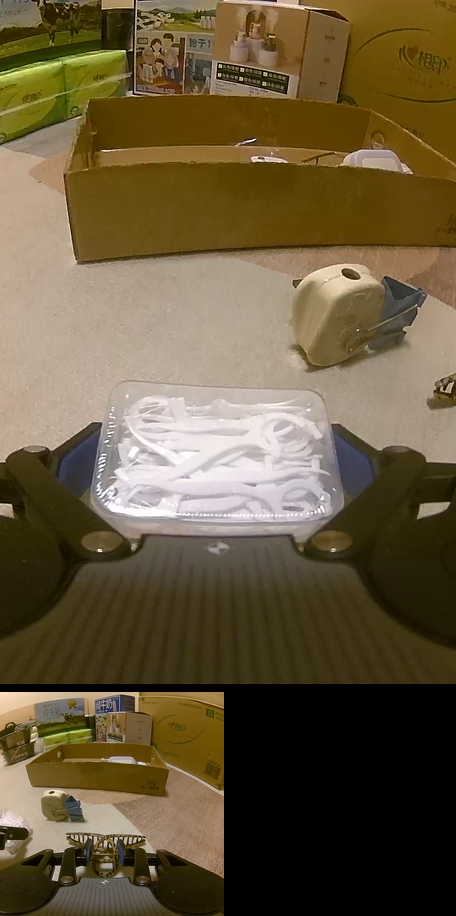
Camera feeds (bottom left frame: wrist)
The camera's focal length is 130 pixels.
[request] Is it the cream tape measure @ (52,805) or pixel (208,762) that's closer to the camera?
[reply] The cream tape measure @ (52,805).
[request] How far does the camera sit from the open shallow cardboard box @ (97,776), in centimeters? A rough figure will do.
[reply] 26 centimeters.
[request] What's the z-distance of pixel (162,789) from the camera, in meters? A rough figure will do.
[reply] 0.26 meters.
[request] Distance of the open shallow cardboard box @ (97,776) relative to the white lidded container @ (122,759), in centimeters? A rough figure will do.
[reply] 7 centimeters.
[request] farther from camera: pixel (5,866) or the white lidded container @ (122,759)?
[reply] The white lidded container @ (122,759).
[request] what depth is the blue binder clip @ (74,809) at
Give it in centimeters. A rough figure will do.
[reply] 20 centimeters.
